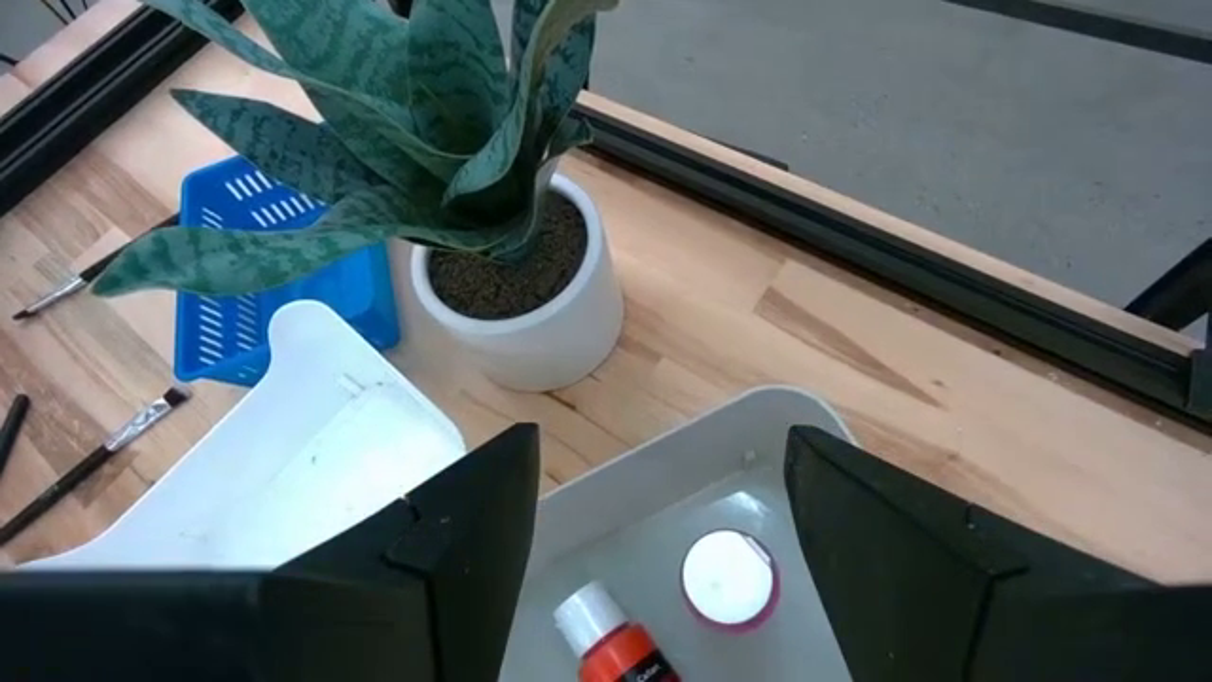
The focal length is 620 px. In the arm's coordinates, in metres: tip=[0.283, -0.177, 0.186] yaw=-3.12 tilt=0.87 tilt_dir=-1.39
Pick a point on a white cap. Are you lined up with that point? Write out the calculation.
White cap: pixel (591, 616)
Where the gripper would land if lowered straight down: (698, 547)
Gap right in the picture ≈ -0.048 m
Gap up in the picture ≈ -0.014 m
Picture right, in the arm's axes = (cos(yaw), sin(yaw)) = (cos(-3.12), sin(-3.12)) = (-1.000, -0.022)
Picture up, in the arm's axes = (-sin(yaw), cos(yaw)) = (0.022, -1.000)
Move = gap right * picture right + gap up * picture up = -0.048 * (-1.000, -0.022) + (-0.014) * (0.022, -1.000) = (0.048, 0.015) m
Target = tip + move = (0.283, -0.177) + (0.048, 0.015) = (0.331, -0.162) m
Length of the move = sqrt(0.048^2 + 0.015^2) = 0.050 m
Lined up (within 0.02 m)? 0.050 >= 0.02, so no
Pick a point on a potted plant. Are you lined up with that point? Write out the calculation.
Potted plant: pixel (427, 158)
Where the gripper would land if lowered straight down: (698, 547)
Gap right in the picture ≈ -0.077 m
Gap up in the picture ≈ 0.117 m
Picture right, in the arm's axes = (cos(yaw), sin(yaw)) = (cos(-3.12), sin(-3.12)) = (-1.000, -0.022)
Picture up, in the arm's axes = (-sin(yaw), cos(yaw)) = (0.022, -1.000)
Move = gap right * picture right + gap up * picture up = -0.077 * (-1.000, -0.022) + 0.117 * (0.022, -1.000) = (0.080, -0.115) m
Target = tip + move = (0.283, -0.177) + (0.080, -0.115) = (0.363, -0.292) m
Length of the move = sqrt(0.080^2 + (-0.115)^2) = 0.140 m
Lined up (within 0.02 m)? 0.140 >= 0.02, so no
